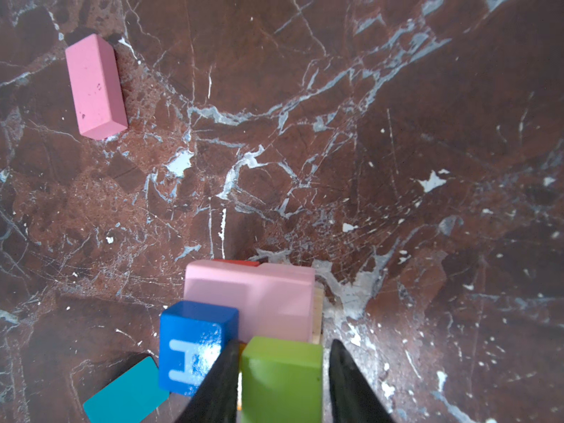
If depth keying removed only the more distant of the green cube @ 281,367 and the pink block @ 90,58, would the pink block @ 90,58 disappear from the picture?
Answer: yes
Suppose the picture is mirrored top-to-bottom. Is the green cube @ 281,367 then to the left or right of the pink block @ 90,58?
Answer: right
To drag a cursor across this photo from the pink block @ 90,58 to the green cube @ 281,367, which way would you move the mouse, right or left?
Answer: right
